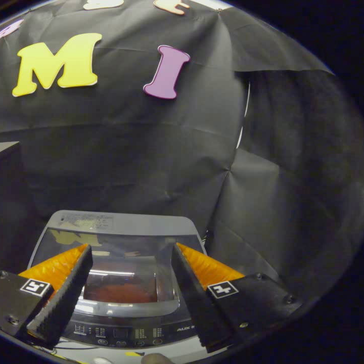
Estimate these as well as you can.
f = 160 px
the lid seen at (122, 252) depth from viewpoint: 286 mm
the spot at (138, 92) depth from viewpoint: 534 mm
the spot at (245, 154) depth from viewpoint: 663 mm
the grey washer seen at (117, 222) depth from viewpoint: 336 mm
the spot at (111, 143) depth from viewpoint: 615 mm
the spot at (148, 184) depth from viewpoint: 813 mm
